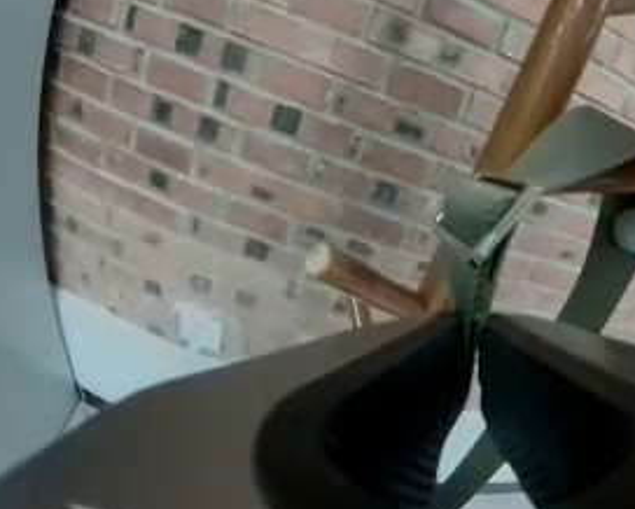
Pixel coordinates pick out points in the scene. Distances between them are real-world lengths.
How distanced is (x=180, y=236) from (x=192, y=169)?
5.35 inches

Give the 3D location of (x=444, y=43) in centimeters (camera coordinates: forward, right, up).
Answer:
(39.5, 15.5, 28.2)

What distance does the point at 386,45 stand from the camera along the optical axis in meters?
0.417

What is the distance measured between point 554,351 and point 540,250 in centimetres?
58.1

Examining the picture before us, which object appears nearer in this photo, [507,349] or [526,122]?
[507,349]

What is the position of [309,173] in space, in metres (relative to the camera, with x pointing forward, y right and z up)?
(0.549, -0.016, 0.120)

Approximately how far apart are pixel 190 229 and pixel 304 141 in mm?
271

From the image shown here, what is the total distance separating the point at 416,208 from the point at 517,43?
301 mm

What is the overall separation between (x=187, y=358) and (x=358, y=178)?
59.0 centimetres

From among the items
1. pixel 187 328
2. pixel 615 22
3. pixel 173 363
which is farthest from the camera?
pixel 173 363

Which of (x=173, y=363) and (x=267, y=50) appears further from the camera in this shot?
(x=173, y=363)

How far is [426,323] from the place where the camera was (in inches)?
4.01

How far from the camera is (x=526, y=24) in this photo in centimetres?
34.7

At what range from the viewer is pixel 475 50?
38.8 cm

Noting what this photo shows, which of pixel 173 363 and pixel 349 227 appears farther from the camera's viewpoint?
pixel 173 363

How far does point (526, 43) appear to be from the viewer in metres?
0.362

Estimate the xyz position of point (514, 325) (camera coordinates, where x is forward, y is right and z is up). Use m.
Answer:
(0.088, 0.051, -0.022)

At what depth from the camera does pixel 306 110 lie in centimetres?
49.5

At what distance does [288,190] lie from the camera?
57.2 cm

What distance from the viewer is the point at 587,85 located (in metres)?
0.367

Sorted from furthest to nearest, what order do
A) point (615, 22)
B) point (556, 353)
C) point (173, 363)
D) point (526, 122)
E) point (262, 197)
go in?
point (173, 363), point (262, 197), point (615, 22), point (526, 122), point (556, 353)

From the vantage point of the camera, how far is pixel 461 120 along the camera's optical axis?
0.449 metres

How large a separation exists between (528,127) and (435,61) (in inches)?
13.33
